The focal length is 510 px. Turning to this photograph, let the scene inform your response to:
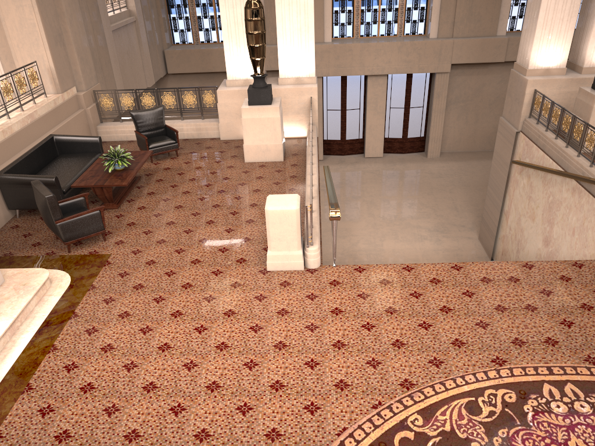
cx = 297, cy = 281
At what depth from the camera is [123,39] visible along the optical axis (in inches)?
509

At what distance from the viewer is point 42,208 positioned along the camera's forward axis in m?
6.33

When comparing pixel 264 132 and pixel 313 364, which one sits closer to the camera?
pixel 313 364

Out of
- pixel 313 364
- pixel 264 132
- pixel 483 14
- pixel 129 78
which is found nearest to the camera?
pixel 313 364

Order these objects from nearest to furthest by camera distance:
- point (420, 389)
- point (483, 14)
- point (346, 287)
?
point (420, 389) → point (346, 287) → point (483, 14)

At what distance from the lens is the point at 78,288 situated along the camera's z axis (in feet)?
19.5

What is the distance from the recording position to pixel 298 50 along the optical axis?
9680 mm

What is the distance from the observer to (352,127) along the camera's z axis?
17.3 metres

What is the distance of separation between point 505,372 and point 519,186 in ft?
22.2

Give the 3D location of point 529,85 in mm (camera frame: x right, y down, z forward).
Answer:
(4370, -3713, 9660)

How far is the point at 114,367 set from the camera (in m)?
4.80

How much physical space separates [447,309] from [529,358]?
962mm

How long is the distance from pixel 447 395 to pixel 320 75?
45.1 ft

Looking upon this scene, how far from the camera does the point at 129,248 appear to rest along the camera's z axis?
6704 mm

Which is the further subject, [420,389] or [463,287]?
[463,287]

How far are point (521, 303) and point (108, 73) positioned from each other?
34.3 feet

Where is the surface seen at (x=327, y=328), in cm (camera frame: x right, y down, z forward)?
(30, 47, 516)

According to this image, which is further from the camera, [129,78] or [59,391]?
[129,78]

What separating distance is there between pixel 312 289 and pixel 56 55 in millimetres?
7215

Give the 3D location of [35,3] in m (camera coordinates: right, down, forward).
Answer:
(-4.46, -4.75, 8.72)

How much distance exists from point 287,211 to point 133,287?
199 centimetres

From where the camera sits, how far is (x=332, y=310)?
540 cm

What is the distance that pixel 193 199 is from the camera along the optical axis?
7948mm
